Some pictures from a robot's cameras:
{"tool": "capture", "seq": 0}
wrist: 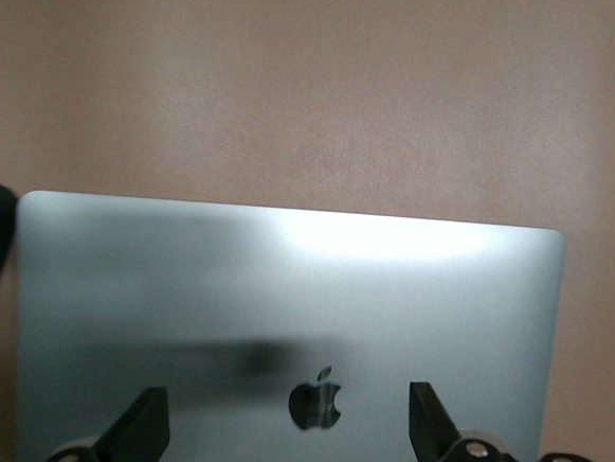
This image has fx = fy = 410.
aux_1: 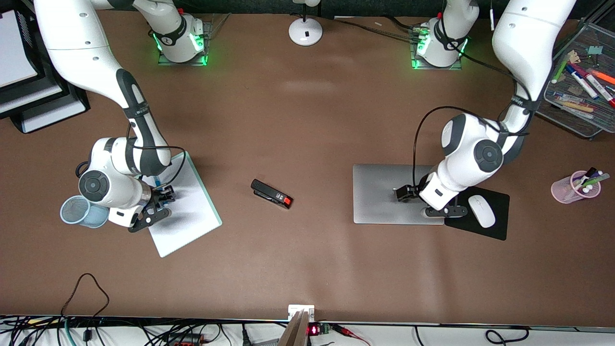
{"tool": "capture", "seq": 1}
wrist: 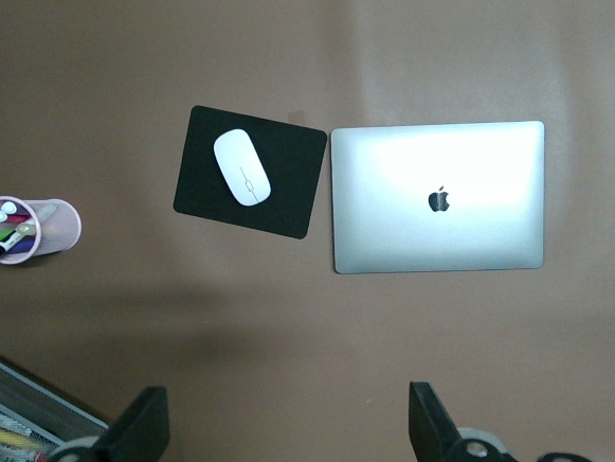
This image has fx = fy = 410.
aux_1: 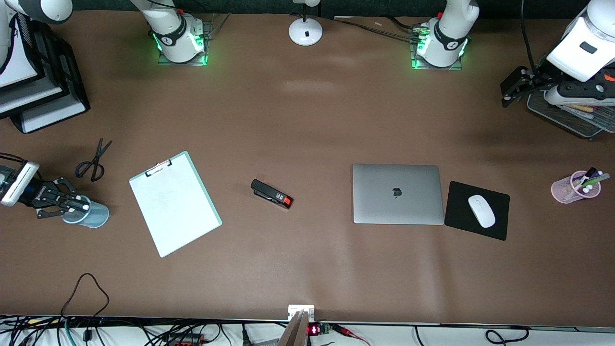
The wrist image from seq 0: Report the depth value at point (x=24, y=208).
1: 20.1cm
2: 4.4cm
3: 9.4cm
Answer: 1
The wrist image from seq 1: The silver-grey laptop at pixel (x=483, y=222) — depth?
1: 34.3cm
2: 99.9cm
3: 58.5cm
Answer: 3
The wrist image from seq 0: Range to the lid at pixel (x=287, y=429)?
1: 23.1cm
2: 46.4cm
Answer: 1
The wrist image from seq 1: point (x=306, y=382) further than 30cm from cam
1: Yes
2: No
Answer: 1
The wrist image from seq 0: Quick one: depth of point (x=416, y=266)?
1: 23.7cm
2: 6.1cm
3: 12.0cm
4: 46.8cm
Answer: 1
